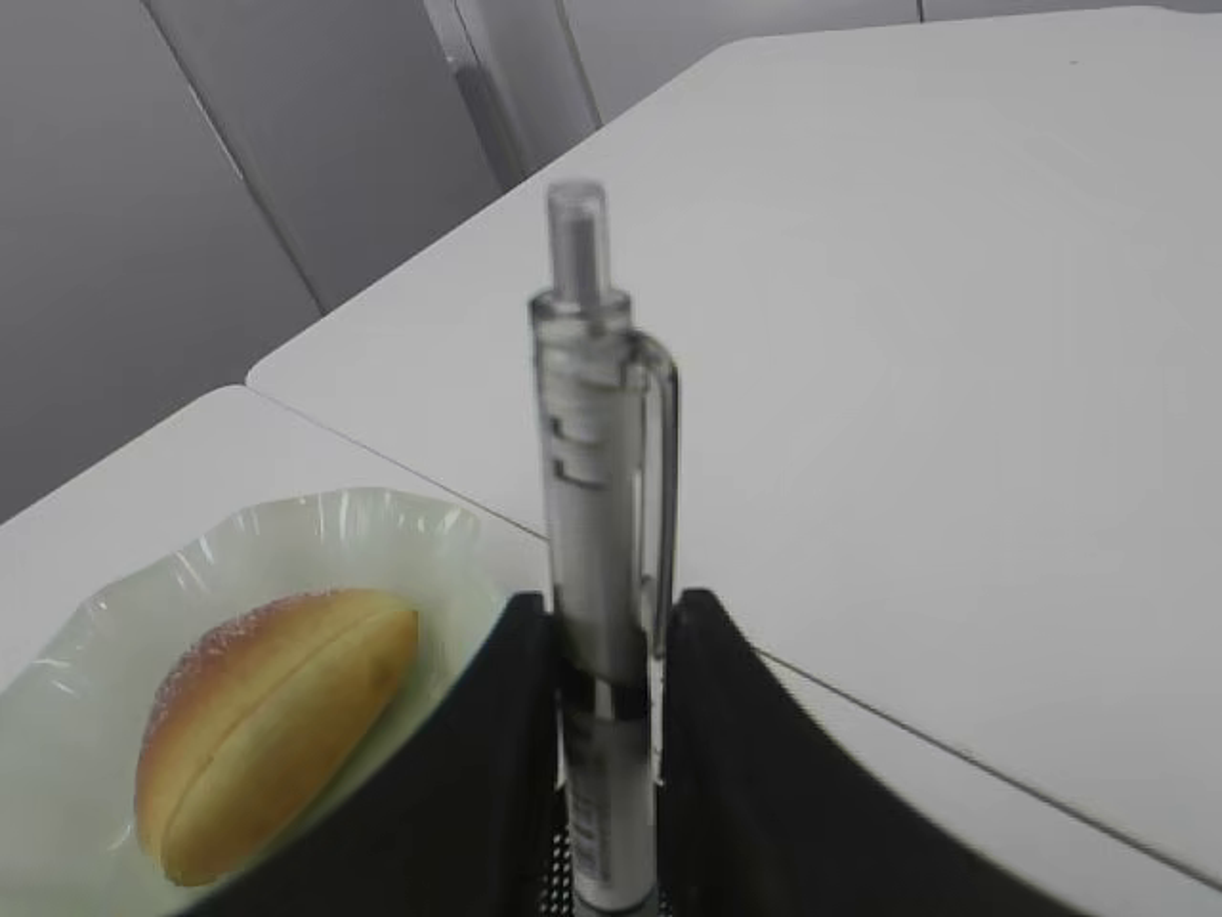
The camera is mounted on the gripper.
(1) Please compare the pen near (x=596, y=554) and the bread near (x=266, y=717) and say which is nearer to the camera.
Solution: the pen
